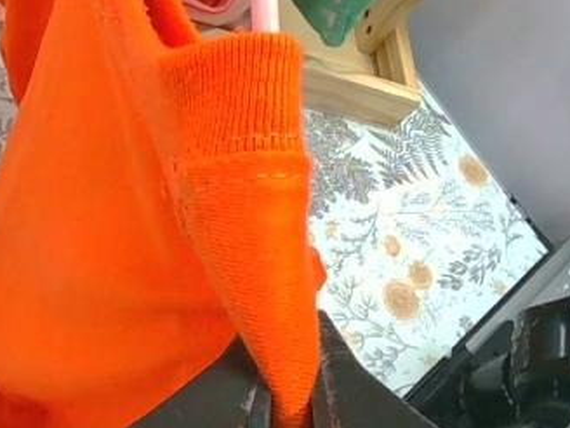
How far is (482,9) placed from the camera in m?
0.77

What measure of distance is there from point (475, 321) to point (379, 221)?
135 mm

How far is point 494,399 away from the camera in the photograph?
55.7 centimetres

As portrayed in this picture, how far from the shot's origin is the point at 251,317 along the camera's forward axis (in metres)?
0.10

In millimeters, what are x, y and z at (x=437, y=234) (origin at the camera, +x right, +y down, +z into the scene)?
(155, 21, 690)

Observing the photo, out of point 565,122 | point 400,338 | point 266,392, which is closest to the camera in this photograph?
point 266,392

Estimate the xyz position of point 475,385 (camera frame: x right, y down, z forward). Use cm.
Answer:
(16.5, 14.8, 58.0)

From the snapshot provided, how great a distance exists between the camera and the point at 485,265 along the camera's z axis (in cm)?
70.4

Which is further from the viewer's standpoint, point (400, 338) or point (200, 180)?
point (400, 338)

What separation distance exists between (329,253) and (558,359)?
21.4cm

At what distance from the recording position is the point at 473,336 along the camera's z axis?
647mm

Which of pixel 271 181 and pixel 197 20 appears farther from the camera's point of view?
pixel 197 20

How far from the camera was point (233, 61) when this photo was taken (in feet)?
0.35

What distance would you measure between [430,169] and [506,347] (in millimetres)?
204

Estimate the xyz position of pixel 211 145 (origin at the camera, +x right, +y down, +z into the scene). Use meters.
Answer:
(-0.012, -0.011, 0.109)

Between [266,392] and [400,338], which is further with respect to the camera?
[400,338]

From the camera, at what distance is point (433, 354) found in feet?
2.02

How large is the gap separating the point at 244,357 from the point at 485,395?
50.8 cm

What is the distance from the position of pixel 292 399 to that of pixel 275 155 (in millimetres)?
37

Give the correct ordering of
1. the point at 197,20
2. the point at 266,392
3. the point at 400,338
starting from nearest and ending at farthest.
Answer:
the point at 266,392 < the point at 197,20 < the point at 400,338

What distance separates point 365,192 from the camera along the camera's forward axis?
2.196 feet

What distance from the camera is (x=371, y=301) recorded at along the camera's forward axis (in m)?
0.61

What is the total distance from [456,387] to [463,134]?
324 millimetres
